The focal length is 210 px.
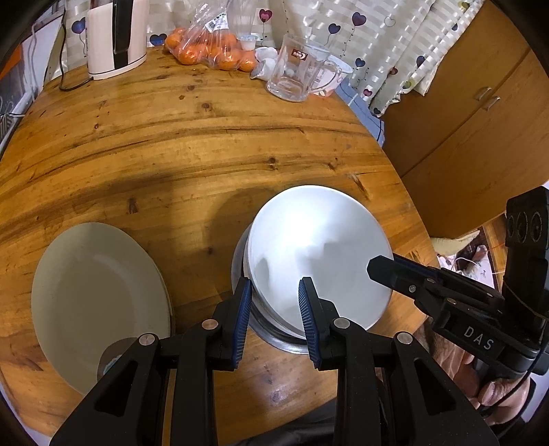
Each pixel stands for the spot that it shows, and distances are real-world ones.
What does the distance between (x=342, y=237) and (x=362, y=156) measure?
0.229 meters

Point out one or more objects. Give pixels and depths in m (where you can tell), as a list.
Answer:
- glass mug [294, 73]
- steel bowl [284, 339]: 0.138 m
- round wooden table [192, 144]: 0.232 m
- wooden cupboard [480, 120]
- white plate [318, 254]: 0.172 m
- white kettle [114, 37]

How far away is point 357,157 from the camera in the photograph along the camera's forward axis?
32.2cm

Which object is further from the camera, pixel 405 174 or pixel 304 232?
pixel 405 174

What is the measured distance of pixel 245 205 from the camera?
8.74 inches

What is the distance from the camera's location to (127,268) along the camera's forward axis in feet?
0.440

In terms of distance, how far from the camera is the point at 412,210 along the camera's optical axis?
323 mm

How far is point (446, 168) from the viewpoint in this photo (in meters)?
0.670

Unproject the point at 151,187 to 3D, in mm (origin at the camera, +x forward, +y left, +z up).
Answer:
(195, 130, 46)

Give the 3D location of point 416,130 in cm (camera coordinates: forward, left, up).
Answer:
(74.2, -67.4, 46.7)

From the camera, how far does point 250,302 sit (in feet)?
0.370

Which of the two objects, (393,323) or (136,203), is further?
(393,323)

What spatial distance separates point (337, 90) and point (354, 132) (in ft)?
1.559

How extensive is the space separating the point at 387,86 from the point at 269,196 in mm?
912

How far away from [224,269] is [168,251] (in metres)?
0.056

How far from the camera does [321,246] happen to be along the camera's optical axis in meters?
0.173

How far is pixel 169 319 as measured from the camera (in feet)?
0.423

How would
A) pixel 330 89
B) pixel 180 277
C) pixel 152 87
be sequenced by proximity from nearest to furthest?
pixel 180 277
pixel 152 87
pixel 330 89
